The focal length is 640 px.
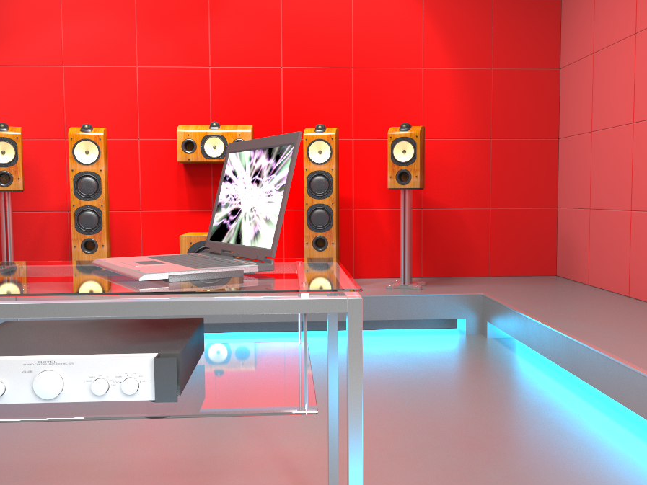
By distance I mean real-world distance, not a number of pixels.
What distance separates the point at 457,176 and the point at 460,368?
6.11ft

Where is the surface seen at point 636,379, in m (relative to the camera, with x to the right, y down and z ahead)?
(1.06, 0.46, 2.17)

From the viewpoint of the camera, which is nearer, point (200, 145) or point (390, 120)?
point (200, 145)

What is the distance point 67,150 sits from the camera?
4.43 metres

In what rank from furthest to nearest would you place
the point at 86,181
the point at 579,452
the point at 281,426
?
the point at 86,181, the point at 281,426, the point at 579,452

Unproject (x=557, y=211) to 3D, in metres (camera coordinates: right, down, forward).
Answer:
(1.71, -0.23, 4.66)

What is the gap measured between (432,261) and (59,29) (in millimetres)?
3059

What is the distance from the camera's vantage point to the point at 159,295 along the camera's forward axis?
152 inches

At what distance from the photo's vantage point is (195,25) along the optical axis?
442 cm

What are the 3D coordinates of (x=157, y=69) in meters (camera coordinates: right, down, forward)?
(-1.15, -1.20, 4.43)

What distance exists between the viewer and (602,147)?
3.99 meters

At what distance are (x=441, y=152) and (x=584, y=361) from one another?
2337 mm

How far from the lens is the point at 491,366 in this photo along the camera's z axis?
316 centimetres

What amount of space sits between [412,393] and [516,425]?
506 mm

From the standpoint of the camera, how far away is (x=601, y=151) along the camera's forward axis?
13.2ft

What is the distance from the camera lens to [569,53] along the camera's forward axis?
4.44 metres

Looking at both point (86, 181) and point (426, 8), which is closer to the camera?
point (86, 181)

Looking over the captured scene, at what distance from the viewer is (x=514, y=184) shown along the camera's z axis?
4634mm

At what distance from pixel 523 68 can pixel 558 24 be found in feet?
1.33

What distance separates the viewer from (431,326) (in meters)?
4.07

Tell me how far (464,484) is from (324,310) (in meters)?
1.09

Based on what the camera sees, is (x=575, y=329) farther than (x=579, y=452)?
Yes

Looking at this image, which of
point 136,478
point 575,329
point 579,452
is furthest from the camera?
point 575,329
